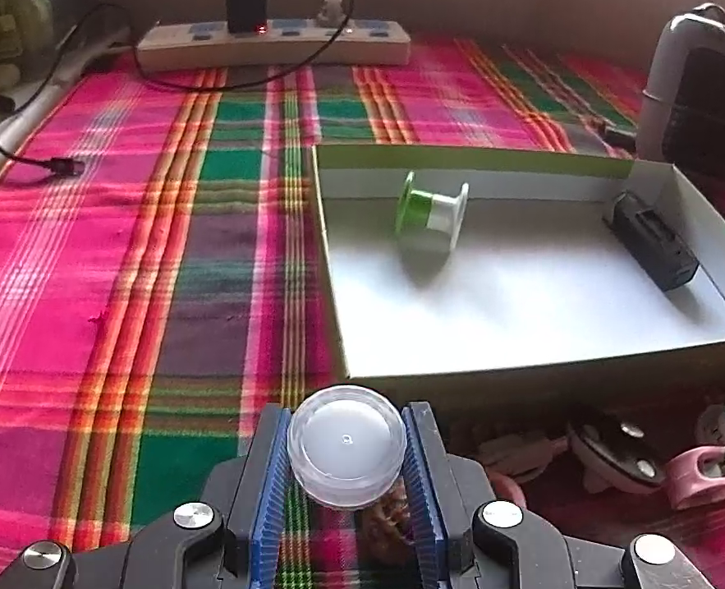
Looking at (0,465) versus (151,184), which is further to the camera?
(151,184)

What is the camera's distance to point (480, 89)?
0.426m

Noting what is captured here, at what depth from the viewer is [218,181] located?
282 millimetres

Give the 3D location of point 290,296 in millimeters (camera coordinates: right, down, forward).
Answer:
(-32, 1, 225)

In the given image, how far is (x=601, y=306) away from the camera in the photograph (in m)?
0.237

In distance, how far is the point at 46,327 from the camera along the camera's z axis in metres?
0.197

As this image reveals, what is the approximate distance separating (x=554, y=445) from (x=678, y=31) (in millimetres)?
316

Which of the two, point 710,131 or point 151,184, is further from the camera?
point 710,131

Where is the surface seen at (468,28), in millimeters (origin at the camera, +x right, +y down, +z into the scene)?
(135, -331, 561)

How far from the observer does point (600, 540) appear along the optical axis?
15.4cm

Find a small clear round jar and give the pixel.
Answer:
[346, 458]

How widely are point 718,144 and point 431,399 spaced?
33.1 cm

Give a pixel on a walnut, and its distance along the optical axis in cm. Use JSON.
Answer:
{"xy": [387, 528], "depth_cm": 13.5}

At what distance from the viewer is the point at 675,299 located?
0.806ft

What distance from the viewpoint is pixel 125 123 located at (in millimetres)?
330

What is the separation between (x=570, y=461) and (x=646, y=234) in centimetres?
15.0

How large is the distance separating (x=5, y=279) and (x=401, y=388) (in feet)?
0.681

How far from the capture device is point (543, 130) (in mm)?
372

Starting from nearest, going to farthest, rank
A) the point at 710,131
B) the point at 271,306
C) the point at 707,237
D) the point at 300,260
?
the point at 271,306
the point at 300,260
the point at 707,237
the point at 710,131
